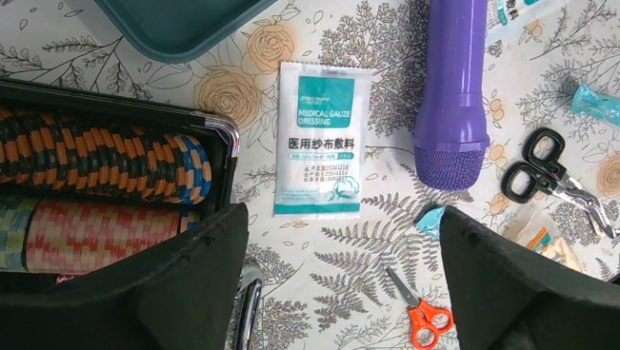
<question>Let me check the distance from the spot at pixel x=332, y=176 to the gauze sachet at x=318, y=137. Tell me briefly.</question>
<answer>Around 2.9 centimeters, point to point.</answer>
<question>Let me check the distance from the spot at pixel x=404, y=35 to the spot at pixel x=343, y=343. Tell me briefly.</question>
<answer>Around 23.9 centimeters, point to point.</answer>
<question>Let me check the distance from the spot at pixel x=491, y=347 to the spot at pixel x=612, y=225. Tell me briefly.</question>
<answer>Around 34.7 centimeters, point to point.</answer>
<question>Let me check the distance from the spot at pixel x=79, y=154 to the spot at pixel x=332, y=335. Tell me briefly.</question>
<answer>Around 22.2 centimeters, point to point.</answer>
